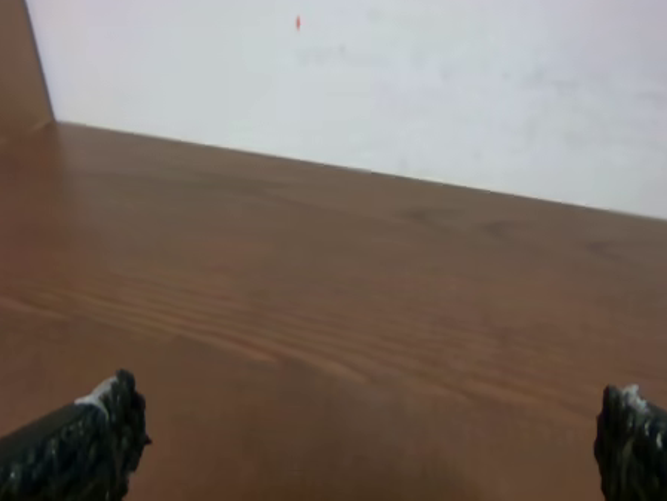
depth of pixel <129, 437>
I need it in cm. A rough figure will do. Format: JSON
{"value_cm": 10}
is pixel <568, 312> further away than 64 cm from cam
Format: JSON
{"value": false}
does pixel <522, 226> sit closer to the lens than pixel <164, 64> does
Format: JSON
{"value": true}
What's the camera depth reading for pixel <177, 58> in cm? A rough figure will do. Format: JSON
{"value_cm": 61}
I'd like the distance from the camera to pixel <14, 360>. I need it in cm. A rough figure will do. Format: JSON
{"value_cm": 33}
